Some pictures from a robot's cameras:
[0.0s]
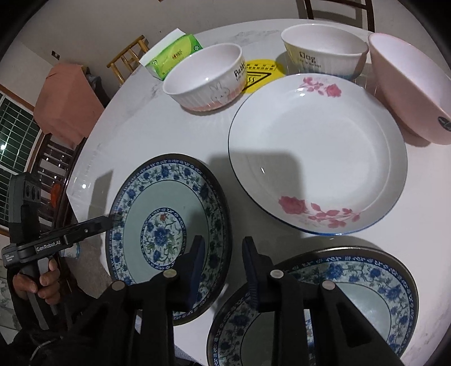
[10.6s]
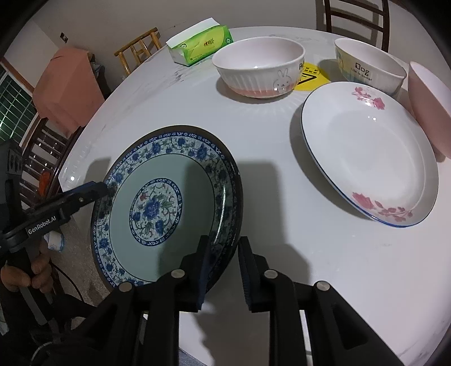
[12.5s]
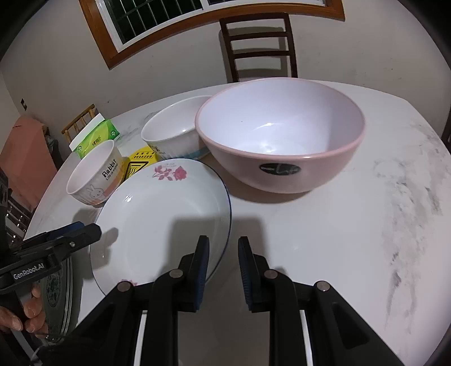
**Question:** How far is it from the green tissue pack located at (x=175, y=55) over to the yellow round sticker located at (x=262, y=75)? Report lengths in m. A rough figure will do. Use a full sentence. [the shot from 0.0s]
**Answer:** Measured point to point, the green tissue pack located at (x=175, y=55) and the yellow round sticker located at (x=262, y=75) are 0.24 meters apart.

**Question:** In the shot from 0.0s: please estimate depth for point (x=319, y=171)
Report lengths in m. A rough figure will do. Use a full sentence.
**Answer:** The camera sees point (x=319, y=171) at a depth of 0.14 meters.

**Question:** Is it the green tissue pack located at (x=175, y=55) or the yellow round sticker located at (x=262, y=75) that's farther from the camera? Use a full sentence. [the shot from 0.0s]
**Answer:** Between the green tissue pack located at (x=175, y=55) and the yellow round sticker located at (x=262, y=75), the greater distance from the camera belongs to the green tissue pack.

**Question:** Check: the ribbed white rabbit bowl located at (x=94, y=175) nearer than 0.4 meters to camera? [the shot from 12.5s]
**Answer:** yes

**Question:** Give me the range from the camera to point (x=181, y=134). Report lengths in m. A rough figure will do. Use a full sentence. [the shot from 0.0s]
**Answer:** The camera sees point (x=181, y=134) at a depth of 0.23 meters.

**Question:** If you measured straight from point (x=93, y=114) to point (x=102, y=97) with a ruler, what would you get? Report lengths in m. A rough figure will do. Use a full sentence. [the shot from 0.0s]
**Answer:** Taking depth into account, point (x=93, y=114) and point (x=102, y=97) are 0.57 meters apart.

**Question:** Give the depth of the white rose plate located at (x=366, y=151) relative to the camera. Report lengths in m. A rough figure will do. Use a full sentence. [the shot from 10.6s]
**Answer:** In camera coordinates, the white rose plate located at (x=366, y=151) has a depth of 0.13 meters.

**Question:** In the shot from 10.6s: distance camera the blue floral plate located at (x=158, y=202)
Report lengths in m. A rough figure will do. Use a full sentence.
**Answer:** The distance between the lens and the blue floral plate located at (x=158, y=202) is 0.17 meters.

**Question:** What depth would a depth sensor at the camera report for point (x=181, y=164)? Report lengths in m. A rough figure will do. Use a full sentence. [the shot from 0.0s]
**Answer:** The range from the camera to point (x=181, y=164) is 0.19 meters.

